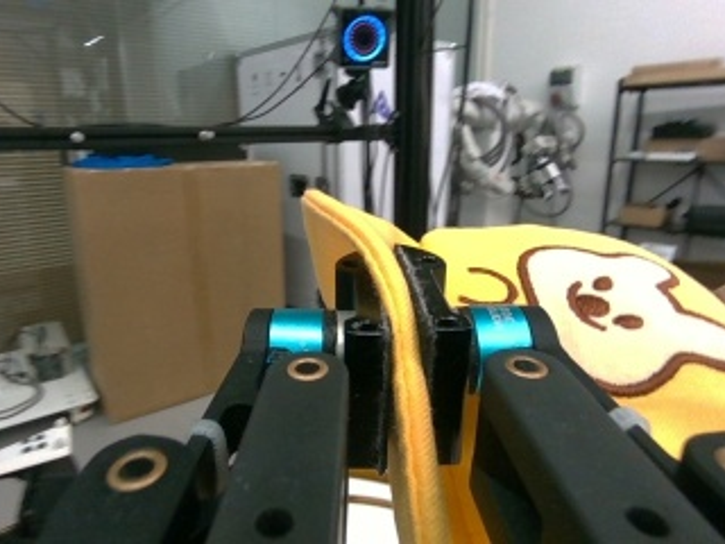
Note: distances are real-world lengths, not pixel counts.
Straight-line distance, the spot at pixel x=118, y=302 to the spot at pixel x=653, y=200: 3.05 m.
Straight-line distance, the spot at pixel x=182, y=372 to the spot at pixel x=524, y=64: 3.02 m.
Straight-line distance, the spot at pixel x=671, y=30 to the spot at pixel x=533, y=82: 0.81 m.
